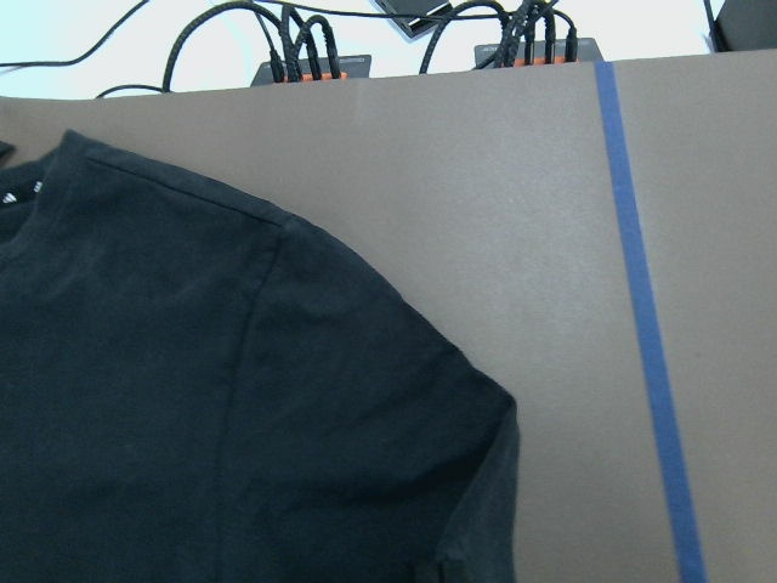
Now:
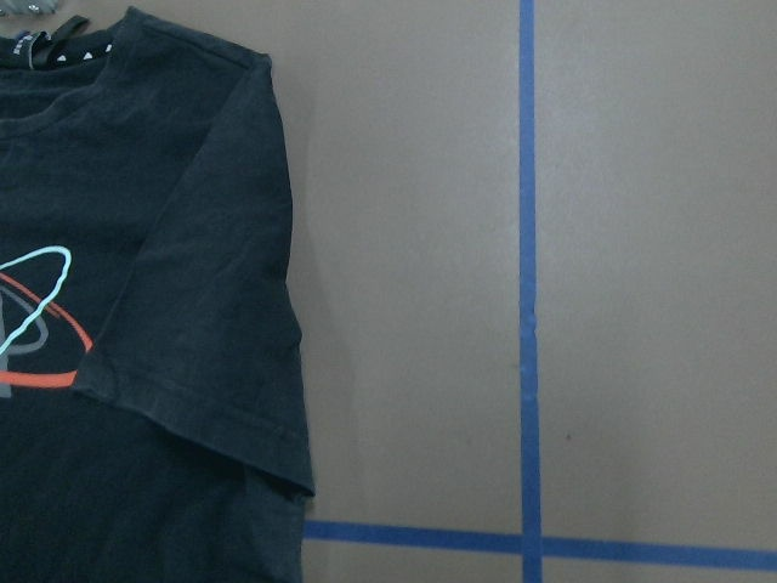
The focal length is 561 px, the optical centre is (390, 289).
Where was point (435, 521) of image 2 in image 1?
out of view
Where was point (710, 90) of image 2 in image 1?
out of view
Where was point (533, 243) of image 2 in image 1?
[685, 487]
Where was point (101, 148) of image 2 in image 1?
[21, 338]
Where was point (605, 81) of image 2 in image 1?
[743, 224]
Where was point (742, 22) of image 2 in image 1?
out of view
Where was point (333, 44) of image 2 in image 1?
[350, 176]
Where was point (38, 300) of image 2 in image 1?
out of view
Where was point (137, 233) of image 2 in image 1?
[71, 479]
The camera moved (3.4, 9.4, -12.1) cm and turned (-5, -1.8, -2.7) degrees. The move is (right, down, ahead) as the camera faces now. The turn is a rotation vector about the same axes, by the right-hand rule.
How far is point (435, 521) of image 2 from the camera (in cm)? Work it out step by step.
Match in image 1: out of view, so can't triangulate
Estimated depth ~ 30.5 cm
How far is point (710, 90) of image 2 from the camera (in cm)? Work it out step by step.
Match in image 1: out of view, so can't triangulate
Estimated depth ~ 36.9 cm
